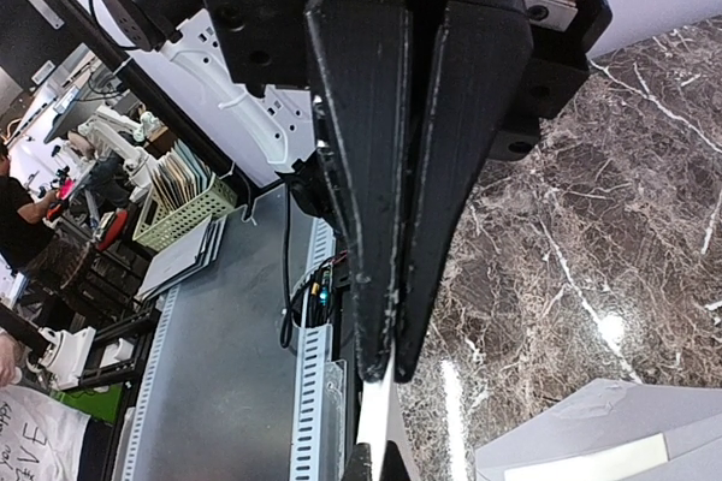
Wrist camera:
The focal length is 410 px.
gap between jaw tips and the envelope? [centimetres]
26.1
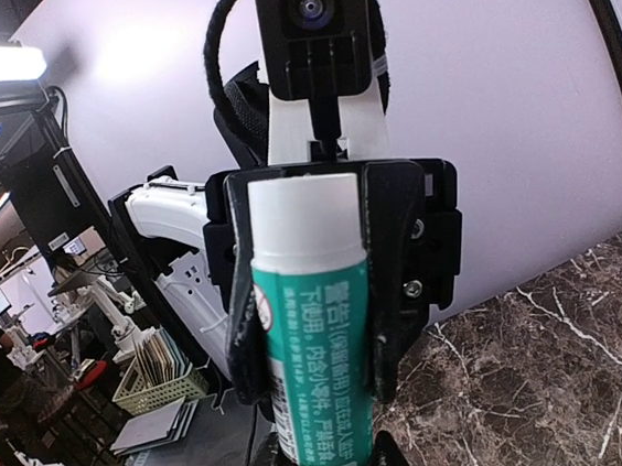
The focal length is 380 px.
gap between jaw tips and the glue stick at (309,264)? [centimetres]
5.8
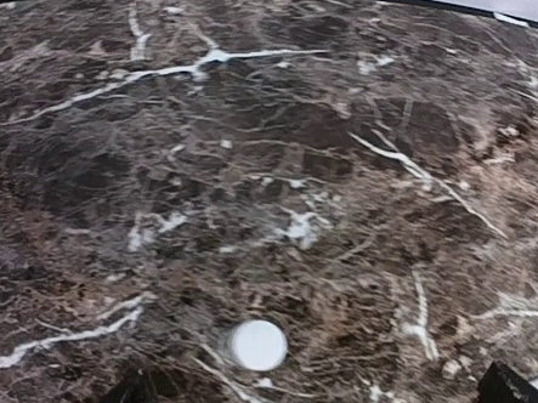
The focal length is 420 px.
gap between jaw tips and the small round white cap? [centimetres]
8.9
